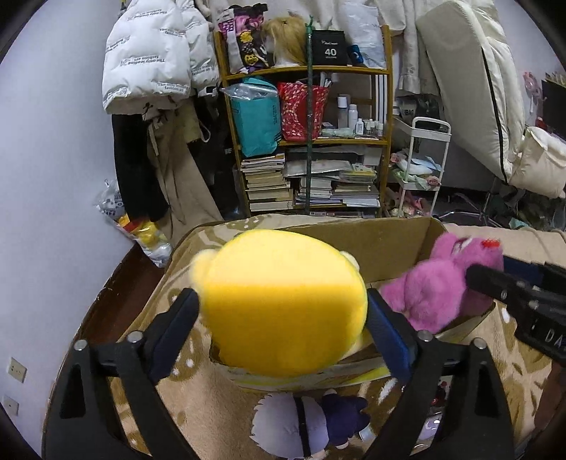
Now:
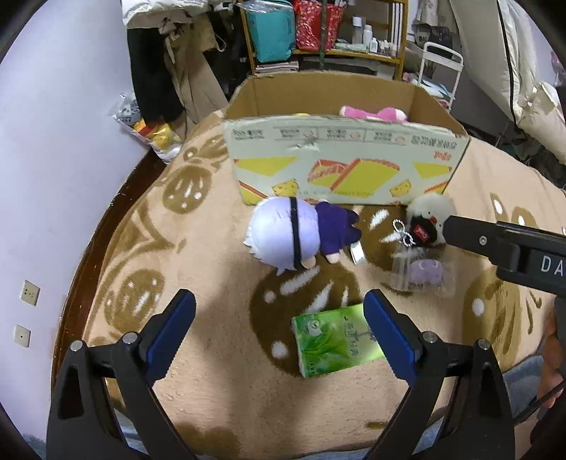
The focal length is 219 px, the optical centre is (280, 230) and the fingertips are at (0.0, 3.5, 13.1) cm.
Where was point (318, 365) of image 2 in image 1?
out of view
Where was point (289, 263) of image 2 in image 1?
[299, 456]
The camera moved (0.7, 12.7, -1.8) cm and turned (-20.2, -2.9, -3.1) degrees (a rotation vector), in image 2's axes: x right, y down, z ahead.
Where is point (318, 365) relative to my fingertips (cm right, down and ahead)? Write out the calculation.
Same point in image 1: out of view, so can't triangulate
Depth by eye ~ 14.6 cm
Right of the camera ~ 3.0 cm
Down from the camera ~ 10.6 cm
Offset = (right, down, depth) - fingertips = (3.0, 10.6, 14.6) - (0.0, 3.5, 13.1) = (3.0, 7.1, 1.5) cm
Between the fingers? no
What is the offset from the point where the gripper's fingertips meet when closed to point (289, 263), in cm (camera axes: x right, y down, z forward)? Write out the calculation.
Same point in image 1: (299, 456)
Lens distortion: too large to triangulate
Depth by eye ~ 19.8 cm
Right of the camera = (x - centre x) * depth / focal length = (289 - 280) * 19.8 / 219 = 0.8 cm
Down from the camera = (y - centre y) * depth / focal length = (263 - 230) * 19.8 / 219 = 3.0 cm
Offset = (right, down, depth) - fingertips = (0.8, 3.0, 19.8) - (0.0, 3.5, 13.1) = (0.8, -0.5, 6.7) cm
Between the fingers? no
